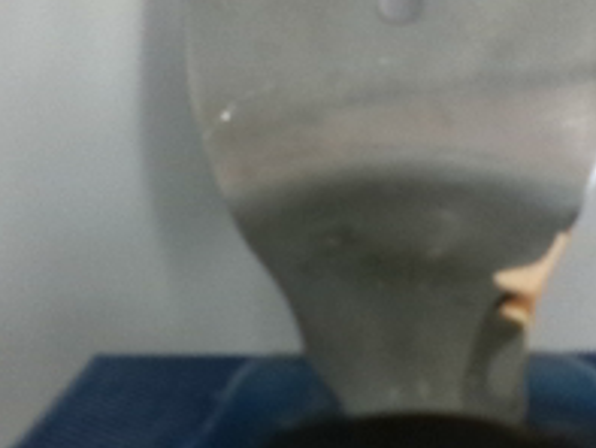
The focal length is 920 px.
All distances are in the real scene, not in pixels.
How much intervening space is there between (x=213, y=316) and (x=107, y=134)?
1.16 inches

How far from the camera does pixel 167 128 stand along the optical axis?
0.13m

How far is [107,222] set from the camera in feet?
0.41

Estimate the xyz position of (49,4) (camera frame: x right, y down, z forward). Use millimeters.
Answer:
(-35, -31, 134)

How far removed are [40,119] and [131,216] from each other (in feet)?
0.06

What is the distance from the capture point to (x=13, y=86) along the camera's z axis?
13.1 centimetres

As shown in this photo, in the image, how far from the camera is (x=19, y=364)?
122 mm

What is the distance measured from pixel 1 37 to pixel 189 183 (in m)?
0.04

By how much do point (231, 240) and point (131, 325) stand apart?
0.056 ft

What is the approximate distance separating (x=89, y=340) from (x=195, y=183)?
2.5 centimetres

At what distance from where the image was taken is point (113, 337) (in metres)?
0.12

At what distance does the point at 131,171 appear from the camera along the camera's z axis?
12.7cm

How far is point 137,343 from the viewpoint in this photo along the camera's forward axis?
12.1cm

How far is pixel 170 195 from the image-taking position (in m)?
0.12

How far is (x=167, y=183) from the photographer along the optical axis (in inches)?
4.94

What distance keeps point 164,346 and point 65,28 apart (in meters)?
0.05

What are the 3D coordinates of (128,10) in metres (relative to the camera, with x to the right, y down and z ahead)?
(-0.024, -0.030, 0.133)

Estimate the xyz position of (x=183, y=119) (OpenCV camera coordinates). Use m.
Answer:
(-0.016, -0.014, 0.128)
